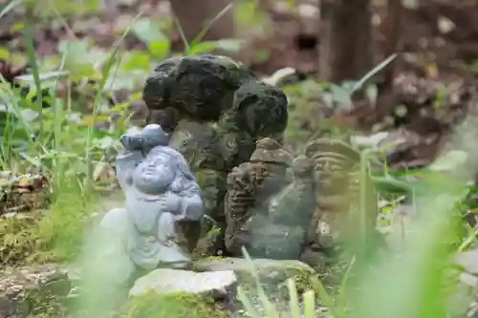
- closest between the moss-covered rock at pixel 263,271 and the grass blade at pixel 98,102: moss-covered rock
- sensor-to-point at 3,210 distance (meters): 1.74
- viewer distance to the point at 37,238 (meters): 1.60
